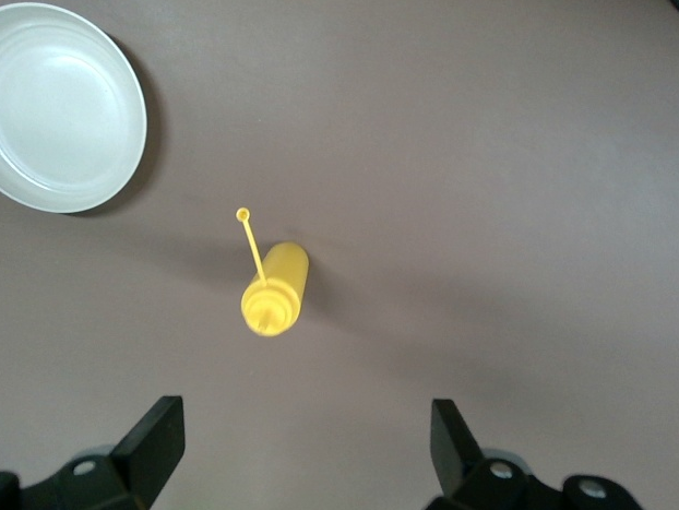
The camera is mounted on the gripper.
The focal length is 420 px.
real distance the spot at pixel (x=33, y=134) to the spot at pixel (x=246, y=295) (centimetres) = 31.4
the spot at pixel (x=544, y=16)-the spot at pixel (x=246, y=295) closer to camera = spot at pixel (x=246, y=295)
the spot at pixel (x=226, y=419) distance from lens (centimetres) = 52.4
the spot at pixel (x=71, y=149) observed depth (centimetres) = 44.5
range to the spot at pixel (x=33, y=134) (centimetres) = 44.2
